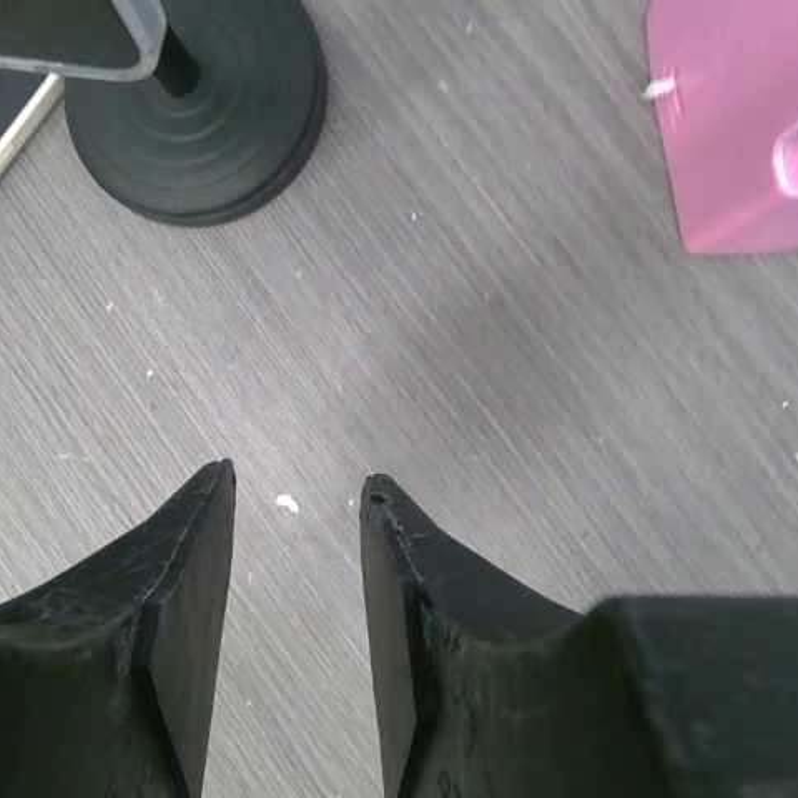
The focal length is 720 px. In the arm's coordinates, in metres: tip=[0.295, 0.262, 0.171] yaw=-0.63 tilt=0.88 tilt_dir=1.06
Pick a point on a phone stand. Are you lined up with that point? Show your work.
Phone stand: pixel (198, 137)
Spot straight below the gripper: (353, 436)
Error right in the image: about -0.064 m
Error up in the image: about 0.124 m
Image right, in the arm's axes = (cos(yaw), sin(yaw)) = (cos(-0.63), sin(-0.63)) = (0.808, -0.589)
Image up, in the arm's axes = (-sin(yaw), cos(yaw)) = (0.589, 0.808)
Move = error right * image right + error up * image up = -0.064 * (0.808, -0.589) + 0.124 * (0.589, 0.808) = (0.021, 0.138) m
New position = tip + move = (0.295, 0.262) + (0.021, 0.138) = (0.316, 0.400) m
Length of the move = sqrt(0.021^2 + 0.138^2) = 0.140 m
Lined up (within 0.02 m)? 0.140 >= 0.02, so no
